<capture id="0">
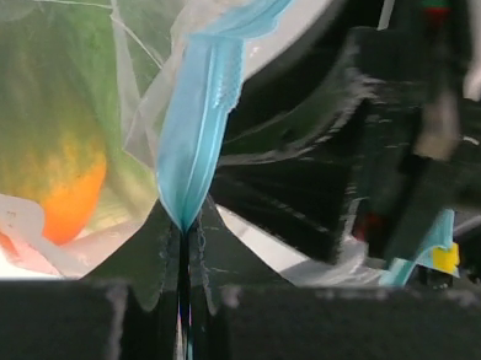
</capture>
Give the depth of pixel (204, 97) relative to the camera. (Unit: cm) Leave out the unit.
12.1

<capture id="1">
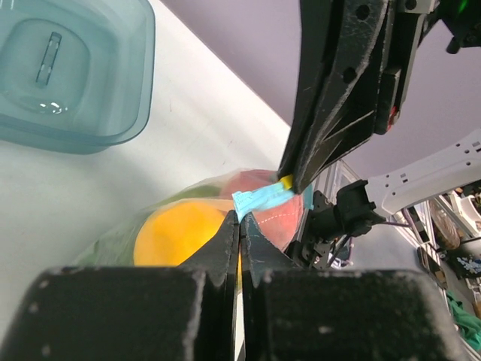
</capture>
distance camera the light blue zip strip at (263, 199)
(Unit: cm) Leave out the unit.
18.1

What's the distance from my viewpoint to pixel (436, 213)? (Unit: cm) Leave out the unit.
145.8

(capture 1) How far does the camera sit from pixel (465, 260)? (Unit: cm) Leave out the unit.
297.9

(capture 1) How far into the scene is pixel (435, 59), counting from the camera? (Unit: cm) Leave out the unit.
62.2

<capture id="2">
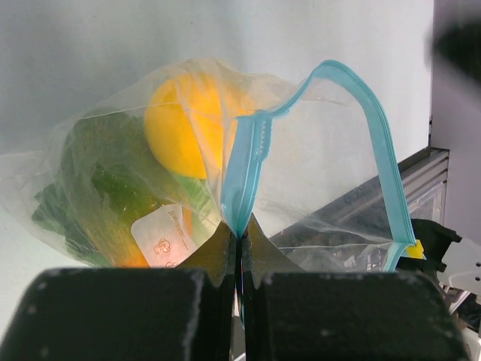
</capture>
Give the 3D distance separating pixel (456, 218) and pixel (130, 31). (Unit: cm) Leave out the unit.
79.5

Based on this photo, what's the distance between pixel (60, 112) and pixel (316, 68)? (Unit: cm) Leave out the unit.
30.5

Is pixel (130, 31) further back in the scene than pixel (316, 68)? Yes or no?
No.

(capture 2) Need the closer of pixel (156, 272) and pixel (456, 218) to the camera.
pixel (156, 272)

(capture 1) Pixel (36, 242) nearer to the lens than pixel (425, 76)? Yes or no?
Yes.

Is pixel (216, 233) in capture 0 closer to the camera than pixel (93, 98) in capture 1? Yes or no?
Yes.

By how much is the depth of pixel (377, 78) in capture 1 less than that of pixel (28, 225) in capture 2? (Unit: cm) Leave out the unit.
7.7

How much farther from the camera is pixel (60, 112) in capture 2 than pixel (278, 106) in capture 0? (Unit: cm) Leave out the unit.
7.5

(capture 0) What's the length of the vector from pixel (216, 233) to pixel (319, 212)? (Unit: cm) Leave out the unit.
7.7

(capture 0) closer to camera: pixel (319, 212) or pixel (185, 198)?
pixel (185, 198)

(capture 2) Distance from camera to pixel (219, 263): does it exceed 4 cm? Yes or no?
Yes.

